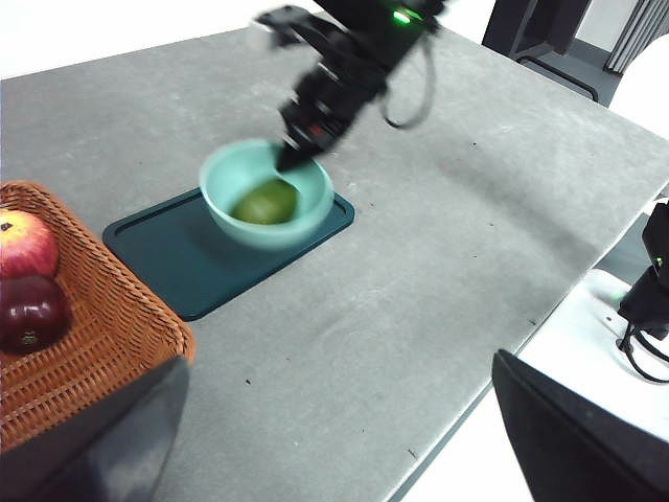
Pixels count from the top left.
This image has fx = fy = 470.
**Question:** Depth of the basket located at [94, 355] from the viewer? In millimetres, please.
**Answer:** I'd estimate 420 mm.

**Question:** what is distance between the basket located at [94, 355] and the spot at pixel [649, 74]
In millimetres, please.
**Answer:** Somewhere around 1370 mm.

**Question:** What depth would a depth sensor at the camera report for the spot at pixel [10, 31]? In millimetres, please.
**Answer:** Approximately 661 mm.

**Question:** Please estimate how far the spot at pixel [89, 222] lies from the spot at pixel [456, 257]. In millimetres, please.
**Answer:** Around 429 mm, point to point.

